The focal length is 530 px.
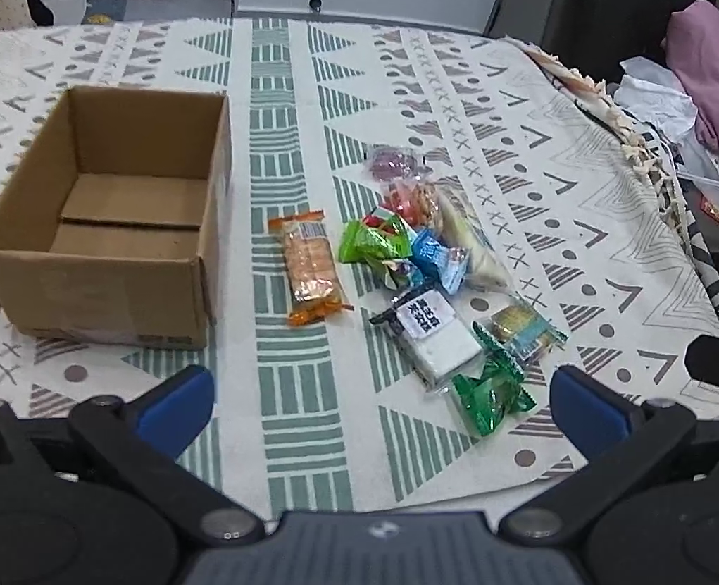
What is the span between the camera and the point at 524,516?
63mm

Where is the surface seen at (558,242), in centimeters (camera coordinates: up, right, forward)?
(5.0, 20.4, 51.0)

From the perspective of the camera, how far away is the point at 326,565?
0.181ft

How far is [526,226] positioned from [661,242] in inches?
6.13

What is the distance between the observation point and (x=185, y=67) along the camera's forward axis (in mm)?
602

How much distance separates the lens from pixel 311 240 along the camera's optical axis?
16.48 inches

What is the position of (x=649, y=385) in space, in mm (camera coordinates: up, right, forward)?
(-89, 259, 416)

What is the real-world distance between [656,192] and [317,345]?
43.4 centimetres

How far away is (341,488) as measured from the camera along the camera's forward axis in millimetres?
332

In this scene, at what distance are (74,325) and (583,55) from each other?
82.5 cm

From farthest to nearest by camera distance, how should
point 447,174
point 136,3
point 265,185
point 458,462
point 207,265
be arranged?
point 136,3
point 447,174
point 265,185
point 458,462
point 207,265

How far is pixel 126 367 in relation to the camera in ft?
1.14

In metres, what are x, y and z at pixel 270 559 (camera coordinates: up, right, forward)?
(-0.032, -0.011, 0.056)

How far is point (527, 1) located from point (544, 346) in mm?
1510

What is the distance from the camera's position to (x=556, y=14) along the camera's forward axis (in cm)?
76.0

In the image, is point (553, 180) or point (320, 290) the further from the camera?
point (553, 180)

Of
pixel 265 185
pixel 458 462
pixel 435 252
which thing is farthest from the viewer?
pixel 265 185

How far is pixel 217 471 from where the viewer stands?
32.2cm

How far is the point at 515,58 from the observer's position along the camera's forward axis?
0.73 meters

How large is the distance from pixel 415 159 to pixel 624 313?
0.874ft

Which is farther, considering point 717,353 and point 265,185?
point 265,185

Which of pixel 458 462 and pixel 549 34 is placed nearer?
pixel 458 462

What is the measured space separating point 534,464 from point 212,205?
11.73 inches
